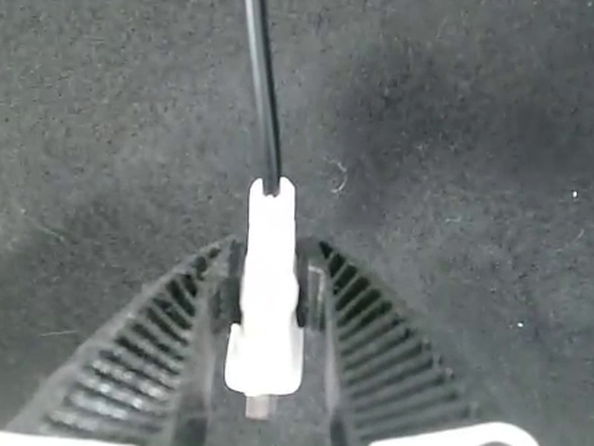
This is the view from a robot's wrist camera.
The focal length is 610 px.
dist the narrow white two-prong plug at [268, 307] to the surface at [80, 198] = 93 mm
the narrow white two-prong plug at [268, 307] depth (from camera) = 121 mm
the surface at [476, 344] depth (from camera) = 165 mm
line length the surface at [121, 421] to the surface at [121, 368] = 9 mm
